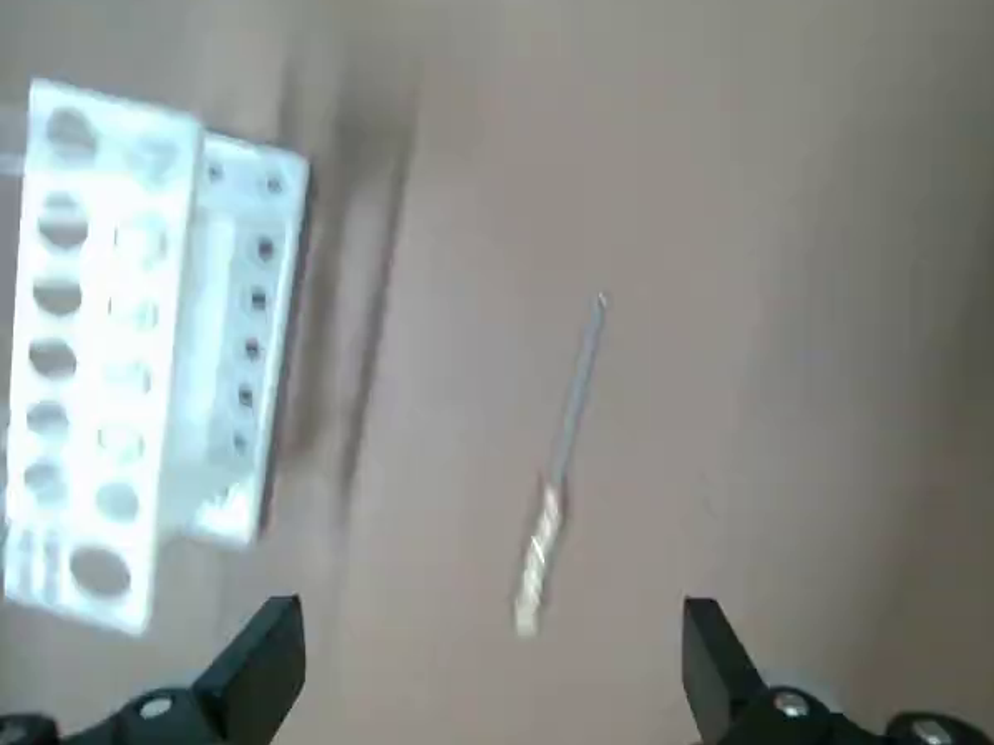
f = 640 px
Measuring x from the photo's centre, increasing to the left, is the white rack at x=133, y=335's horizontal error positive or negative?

positive

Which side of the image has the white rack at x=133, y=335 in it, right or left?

left

